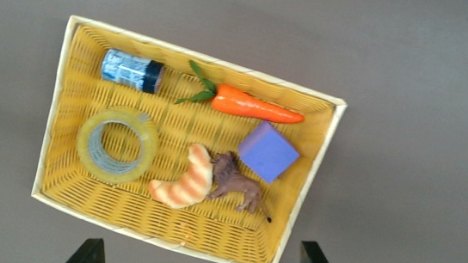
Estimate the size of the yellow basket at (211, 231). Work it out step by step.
Actual span ≈ 38.8 cm
Edges: (51, 108), (307, 191)
Apparent span = sqrt((307 - 51)^2 + (191 - 108)^2) = 269 px
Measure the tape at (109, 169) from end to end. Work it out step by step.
Actual span ≈ 11.8 cm
Edges: (76, 145), (157, 145)
Apparent span = 157 - 76 = 81 px
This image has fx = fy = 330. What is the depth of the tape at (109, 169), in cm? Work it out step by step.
Depth = focal length * actual span / apparent span = 330 * 11.8 / 81 = 48.1 cm
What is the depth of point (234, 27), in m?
0.503
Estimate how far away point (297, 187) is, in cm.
49.9
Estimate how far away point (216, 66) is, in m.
0.455
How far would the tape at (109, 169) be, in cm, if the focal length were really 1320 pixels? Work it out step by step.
Depth = focal length * actual span / apparent span = 1320 * 11.8 / 81 = 192.3 cm
